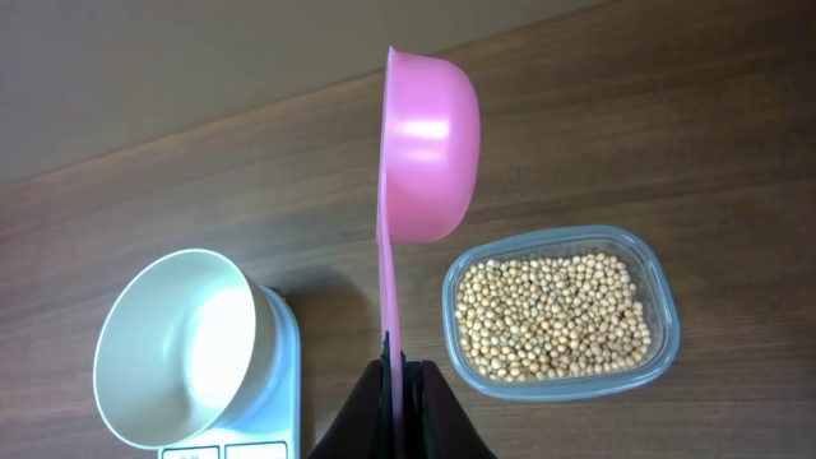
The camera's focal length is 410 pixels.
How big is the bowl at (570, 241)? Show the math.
Real size ≈ 15.9 cm
Edge pixels: (445, 334), (671, 296)
Apparent size = √((671 - 445)² + (334 - 296)²) = 229 px
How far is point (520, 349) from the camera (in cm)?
31.1
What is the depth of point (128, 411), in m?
0.36
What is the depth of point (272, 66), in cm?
52.0
